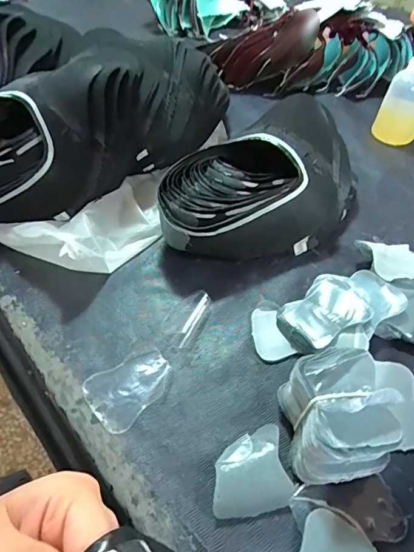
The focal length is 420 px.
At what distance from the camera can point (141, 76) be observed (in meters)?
0.467

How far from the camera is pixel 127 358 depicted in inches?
15.09

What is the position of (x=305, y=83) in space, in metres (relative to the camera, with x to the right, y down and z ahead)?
(0.173, -0.338, 0.736)

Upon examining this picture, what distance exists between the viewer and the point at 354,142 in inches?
24.61

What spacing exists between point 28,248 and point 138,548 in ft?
1.190

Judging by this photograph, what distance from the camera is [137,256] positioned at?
46.4 centimetres

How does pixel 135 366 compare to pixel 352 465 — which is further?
pixel 135 366

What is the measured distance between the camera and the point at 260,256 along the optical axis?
46.5 centimetres

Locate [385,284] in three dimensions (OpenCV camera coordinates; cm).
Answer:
(17.7, 0.9, 41.6)

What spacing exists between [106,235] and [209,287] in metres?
0.133

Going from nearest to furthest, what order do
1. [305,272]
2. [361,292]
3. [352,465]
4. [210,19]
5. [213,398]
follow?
[352,465], [213,398], [361,292], [305,272], [210,19]

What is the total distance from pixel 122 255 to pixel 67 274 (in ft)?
0.203

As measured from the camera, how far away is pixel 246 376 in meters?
0.379

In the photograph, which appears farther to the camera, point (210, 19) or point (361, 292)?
point (210, 19)

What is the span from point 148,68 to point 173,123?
0.070 meters

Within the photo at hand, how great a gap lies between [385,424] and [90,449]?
223 mm

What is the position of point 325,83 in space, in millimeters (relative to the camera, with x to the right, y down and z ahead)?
(211, -342, 745)

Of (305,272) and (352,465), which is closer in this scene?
(352,465)

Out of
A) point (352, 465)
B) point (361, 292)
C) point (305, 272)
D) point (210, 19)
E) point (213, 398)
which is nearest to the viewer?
point (352, 465)

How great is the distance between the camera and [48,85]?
451mm

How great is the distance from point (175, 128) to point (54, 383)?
1.113ft

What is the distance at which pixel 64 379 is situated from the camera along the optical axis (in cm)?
36.9

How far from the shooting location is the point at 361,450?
28.1 centimetres
